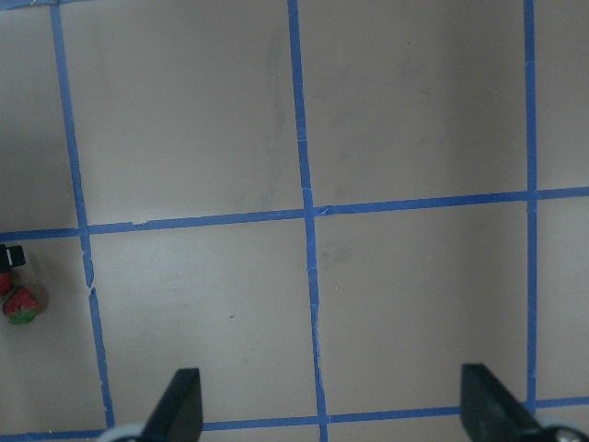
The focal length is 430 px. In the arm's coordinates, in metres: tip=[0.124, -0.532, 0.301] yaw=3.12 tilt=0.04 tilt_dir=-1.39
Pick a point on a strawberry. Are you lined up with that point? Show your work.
Strawberry: pixel (21, 308)
Going straight down, the gripper lands at: (312, 257)
Gap right in the picture ≈ -0.306 m
Gap up in the picture ≈ -0.046 m
Picture right, in the arm's axes = (cos(yaw), sin(yaw)) = (cos(3.12), sin(3.12)) = (-1.000, 0.022)
Picture up, in the arm's axes = (-sin(yaw), cos(yaw)) = (-0.022, -1.000)
Move = gap right × picture right + gap up × picture up = -0.306 × (-1.000, 0.022) + (-0.046) × (-0.022, -1.000) = (0.307, 0.039) m
Goal = tip + move = (0.124, -0.532) + (0.307, 0.039) = (0.431, -0.493) m
Length of the move = √(0.307² + 0.039²) = 0.309 m
Lined up (within 0.02 m)? 0.309 ≥ 0.02, so no
